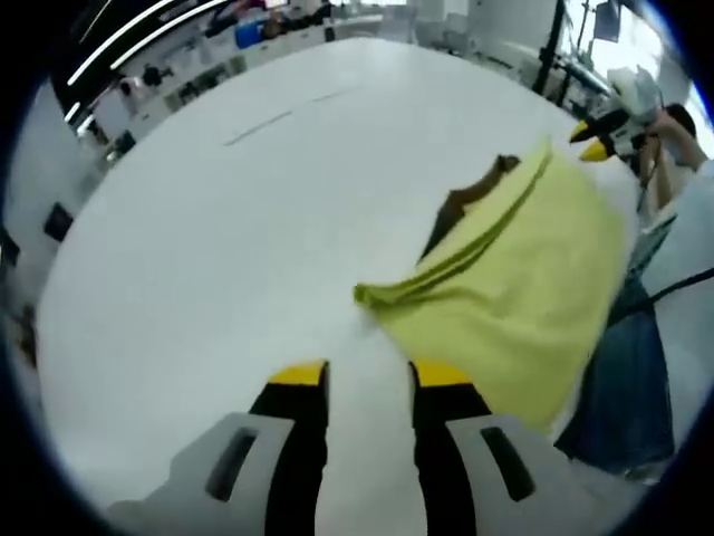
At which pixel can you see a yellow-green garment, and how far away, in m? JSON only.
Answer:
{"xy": [513, 290], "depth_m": 0.173}

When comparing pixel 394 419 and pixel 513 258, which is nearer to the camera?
pixel 394 419

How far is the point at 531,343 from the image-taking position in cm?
15.2

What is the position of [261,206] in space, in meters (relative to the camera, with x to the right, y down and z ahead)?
(-0.117, -0.063, 0.242)

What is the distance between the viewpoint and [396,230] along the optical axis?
0.702 ft

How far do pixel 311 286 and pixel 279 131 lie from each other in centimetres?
27.3

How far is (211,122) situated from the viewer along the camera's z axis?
389 millimetres

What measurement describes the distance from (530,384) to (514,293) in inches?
3.15

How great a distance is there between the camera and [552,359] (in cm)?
14.3

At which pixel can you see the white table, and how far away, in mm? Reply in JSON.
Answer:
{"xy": [201, 246], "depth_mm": 224}

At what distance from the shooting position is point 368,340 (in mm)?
171

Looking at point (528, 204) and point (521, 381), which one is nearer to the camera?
point (521, 381)

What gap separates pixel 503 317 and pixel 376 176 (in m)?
0.189

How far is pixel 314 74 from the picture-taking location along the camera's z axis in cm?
45.3

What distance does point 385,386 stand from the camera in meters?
0.154

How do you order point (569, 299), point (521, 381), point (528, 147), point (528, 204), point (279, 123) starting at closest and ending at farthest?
point (521, 381), point (569, 299), point (528, 204), point (528, 147), point (279, 123)

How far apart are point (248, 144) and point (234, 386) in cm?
33.7

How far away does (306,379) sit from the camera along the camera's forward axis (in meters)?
0.090

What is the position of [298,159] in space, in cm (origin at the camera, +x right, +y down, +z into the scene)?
(-8.7, -13.2, 27.4)
